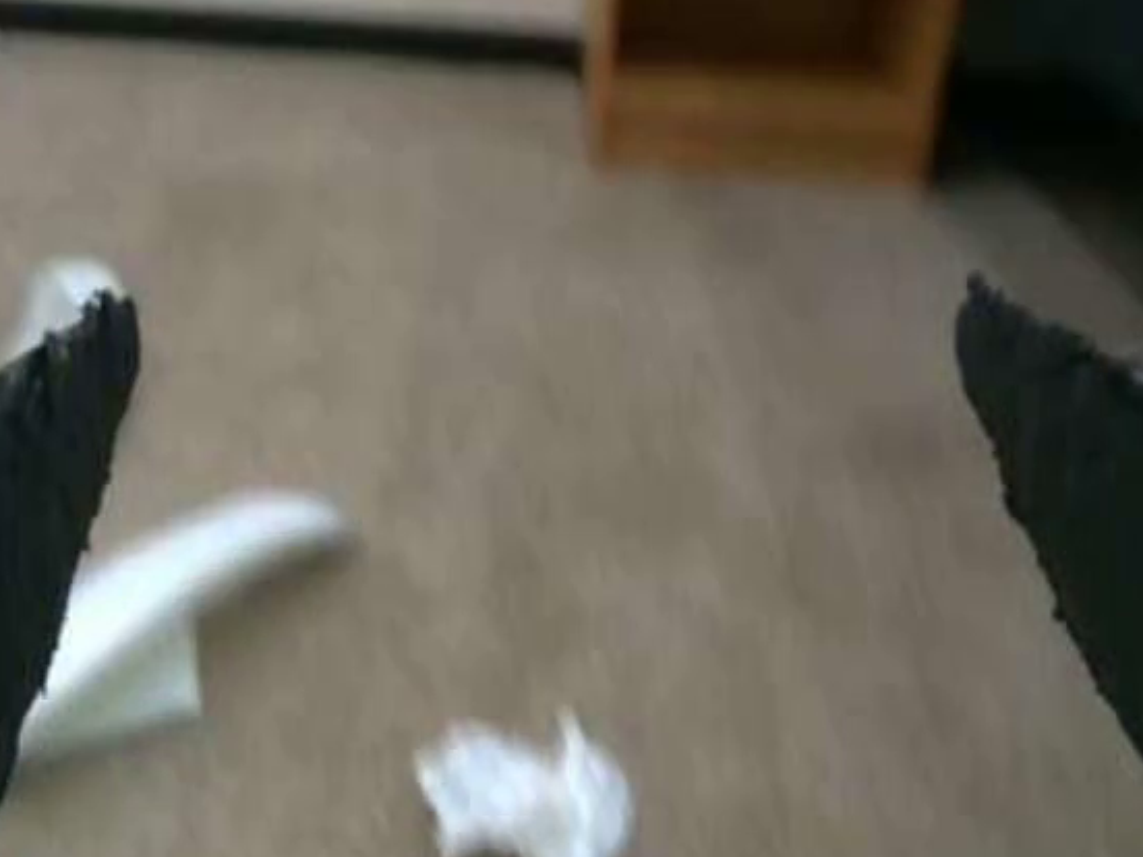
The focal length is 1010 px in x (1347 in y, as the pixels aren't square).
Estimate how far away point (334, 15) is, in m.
1.513
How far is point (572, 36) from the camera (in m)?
1.501
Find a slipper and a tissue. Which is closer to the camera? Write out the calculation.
Slipper: at (168, 597), depth: about 56.9 cm
Tissue: at (535, 810), depth: about 50.8 cm
Compare the depths: 50.8 < 56.9
Answer: tissue
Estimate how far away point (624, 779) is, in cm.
55.7
